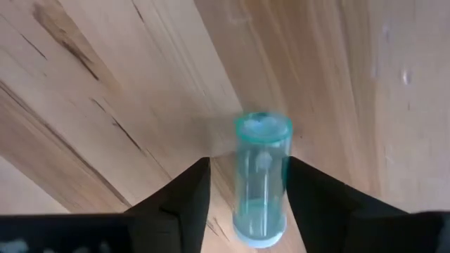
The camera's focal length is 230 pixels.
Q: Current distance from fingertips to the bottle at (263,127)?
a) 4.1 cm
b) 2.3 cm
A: b
